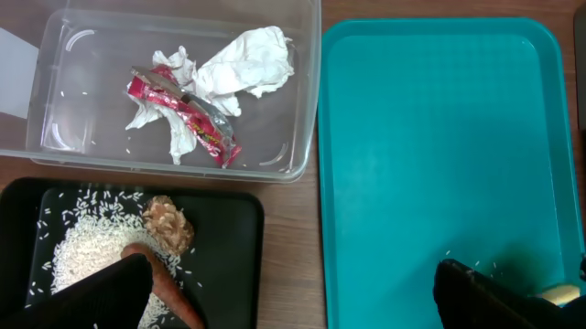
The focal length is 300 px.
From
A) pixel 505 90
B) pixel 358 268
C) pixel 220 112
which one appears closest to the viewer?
pixel 220 112

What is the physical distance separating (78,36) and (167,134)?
16.6cm

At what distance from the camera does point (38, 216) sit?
33.5cm

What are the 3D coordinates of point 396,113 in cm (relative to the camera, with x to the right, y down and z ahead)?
(12.5, -6.3, 36.5)

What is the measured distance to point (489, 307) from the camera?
0.070 metres

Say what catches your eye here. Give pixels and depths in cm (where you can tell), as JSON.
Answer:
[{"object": "red-and-white wrapper", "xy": [188, 120], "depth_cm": 32.8}, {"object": "clear tub", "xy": [303, 90]}, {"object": "black tray", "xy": [229, 248], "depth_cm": 34.1}, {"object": "orange-brown stick", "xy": [168, 288], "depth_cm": 31.6}]

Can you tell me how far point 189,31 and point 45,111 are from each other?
0.625 ft

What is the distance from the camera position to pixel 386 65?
1.217 ft

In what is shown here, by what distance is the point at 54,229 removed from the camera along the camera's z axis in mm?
334

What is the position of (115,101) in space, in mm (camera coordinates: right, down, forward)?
(-212, -75, 351)

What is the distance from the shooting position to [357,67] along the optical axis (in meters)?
0.369

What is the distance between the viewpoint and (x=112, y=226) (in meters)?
0.336

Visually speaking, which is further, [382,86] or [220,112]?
[382,86]

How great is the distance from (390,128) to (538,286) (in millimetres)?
257

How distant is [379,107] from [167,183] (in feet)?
0.884

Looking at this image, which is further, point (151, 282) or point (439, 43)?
point (439, 43)

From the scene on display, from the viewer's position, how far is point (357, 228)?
348mm

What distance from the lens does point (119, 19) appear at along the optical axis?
35.7 centimetres
